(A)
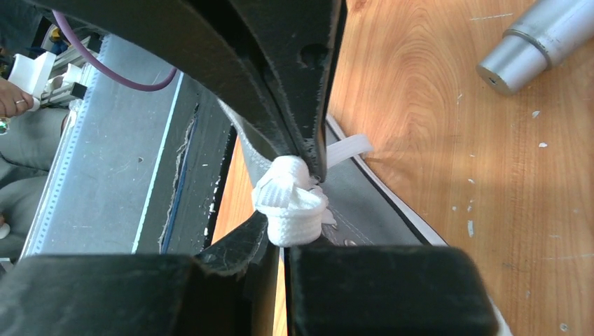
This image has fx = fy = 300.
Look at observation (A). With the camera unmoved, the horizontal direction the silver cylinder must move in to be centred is left.
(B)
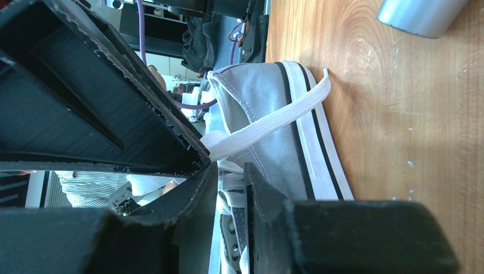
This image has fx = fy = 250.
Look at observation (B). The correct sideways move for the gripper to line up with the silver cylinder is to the right.
